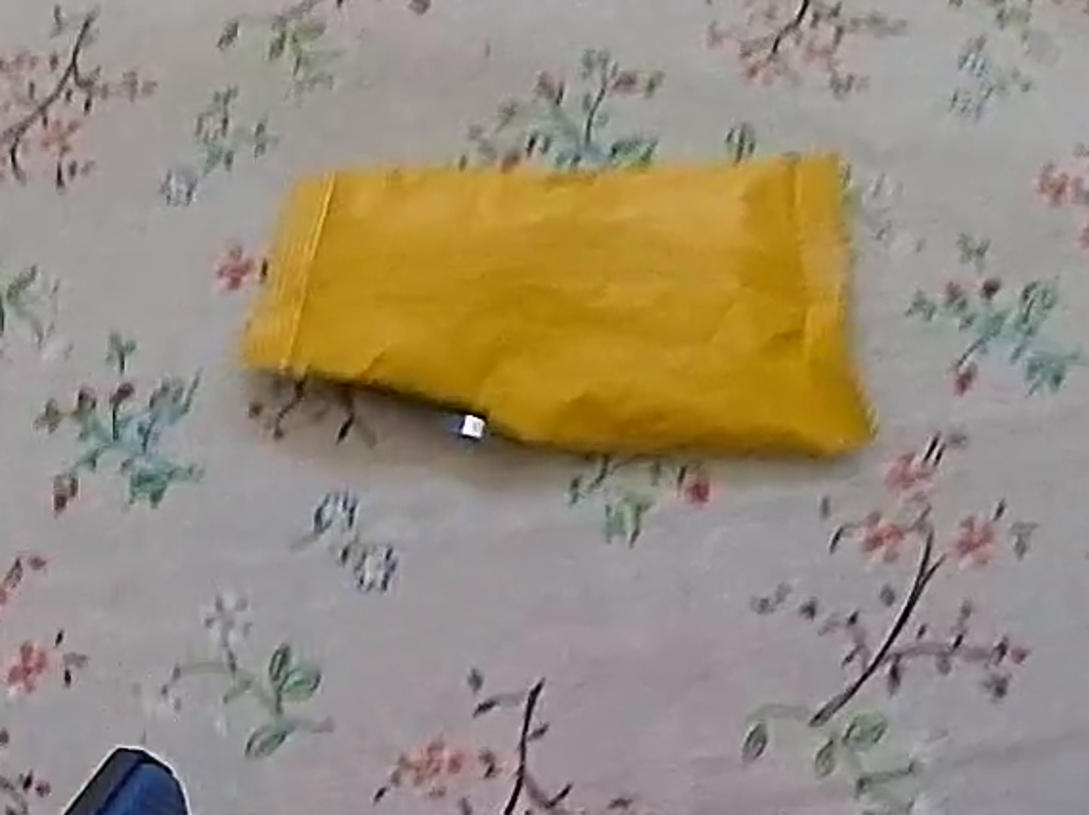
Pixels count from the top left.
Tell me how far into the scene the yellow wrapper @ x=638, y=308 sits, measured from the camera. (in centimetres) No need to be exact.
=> Around 25 centimetres.
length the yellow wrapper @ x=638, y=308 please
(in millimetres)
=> Somewhere around 133 millimetres.
